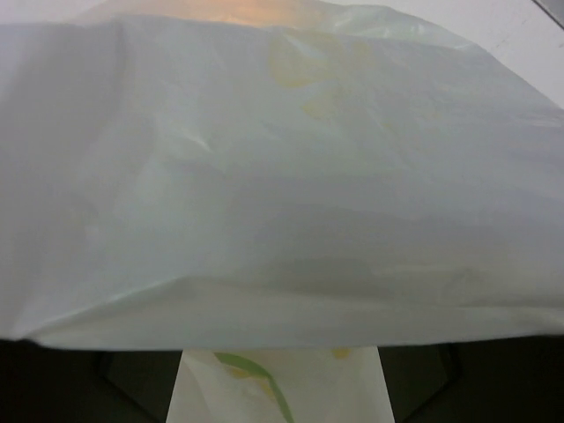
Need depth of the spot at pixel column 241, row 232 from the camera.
around 0.227 meters
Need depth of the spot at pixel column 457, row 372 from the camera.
around 0.068 meters
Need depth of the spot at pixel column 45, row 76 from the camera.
around 0.263 meters
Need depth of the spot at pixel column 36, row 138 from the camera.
around 0.252 meters
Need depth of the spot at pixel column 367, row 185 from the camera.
around 0.247 meters
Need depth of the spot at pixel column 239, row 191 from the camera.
around 0.237 meters
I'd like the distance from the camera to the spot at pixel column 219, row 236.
around 0.224 meters
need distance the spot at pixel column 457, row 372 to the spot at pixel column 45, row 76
around 0.319 meters
